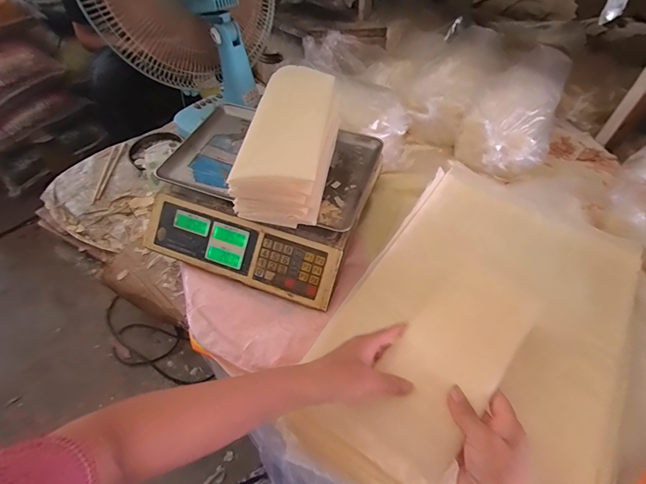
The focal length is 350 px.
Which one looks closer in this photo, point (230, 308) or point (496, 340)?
point (496, 340)

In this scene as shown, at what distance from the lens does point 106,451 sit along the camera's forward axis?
0.321m

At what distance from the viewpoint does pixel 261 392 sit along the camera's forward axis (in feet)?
1.165

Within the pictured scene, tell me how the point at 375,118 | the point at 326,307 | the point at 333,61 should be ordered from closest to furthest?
the point at 326,307
the point at 375,118
the point at 333,61

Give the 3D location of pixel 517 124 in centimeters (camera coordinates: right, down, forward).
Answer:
(36.6, -22.1, 65.8)

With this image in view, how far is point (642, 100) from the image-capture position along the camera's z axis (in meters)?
0.763

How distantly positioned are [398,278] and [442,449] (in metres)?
0.225

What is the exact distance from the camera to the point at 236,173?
18.53 inches

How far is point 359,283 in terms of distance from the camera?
0.528 metres

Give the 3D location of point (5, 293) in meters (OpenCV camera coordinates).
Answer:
(-1.121, 0.181, 1.231)

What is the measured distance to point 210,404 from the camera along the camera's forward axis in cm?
34.9

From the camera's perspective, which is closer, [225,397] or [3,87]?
[225,397]

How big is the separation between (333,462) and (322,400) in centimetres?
13.4

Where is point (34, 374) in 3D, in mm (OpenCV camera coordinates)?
(-868, 399, 1048)

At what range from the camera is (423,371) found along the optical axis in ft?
1.262

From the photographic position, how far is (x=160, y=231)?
601mm

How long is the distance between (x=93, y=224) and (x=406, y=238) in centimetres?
67.0

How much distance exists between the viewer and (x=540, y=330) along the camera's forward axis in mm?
430

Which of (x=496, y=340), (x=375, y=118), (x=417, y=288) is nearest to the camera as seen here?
(x=496, y=340)

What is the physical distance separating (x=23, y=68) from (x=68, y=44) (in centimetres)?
19.2

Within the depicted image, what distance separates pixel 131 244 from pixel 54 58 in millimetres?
1163

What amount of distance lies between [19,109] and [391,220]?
153.0 centimetres

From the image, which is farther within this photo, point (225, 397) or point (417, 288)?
point (417, 288)
